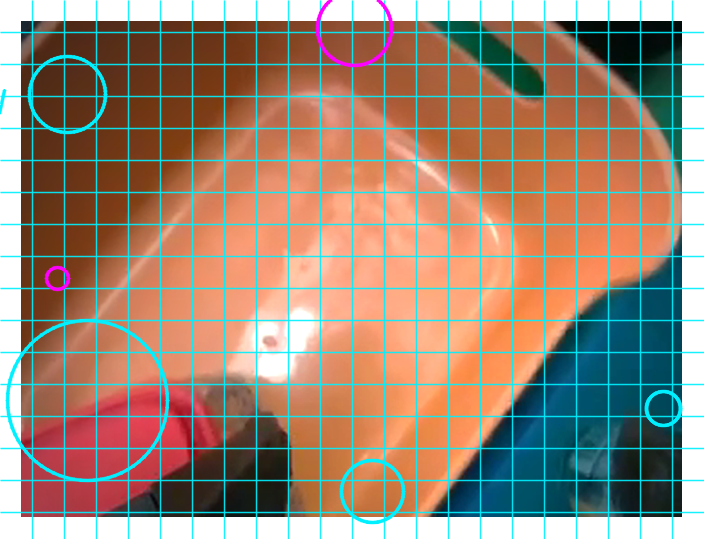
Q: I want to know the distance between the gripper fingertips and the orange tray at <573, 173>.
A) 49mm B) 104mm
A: B)
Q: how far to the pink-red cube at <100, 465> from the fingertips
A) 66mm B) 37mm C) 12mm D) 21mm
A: A)
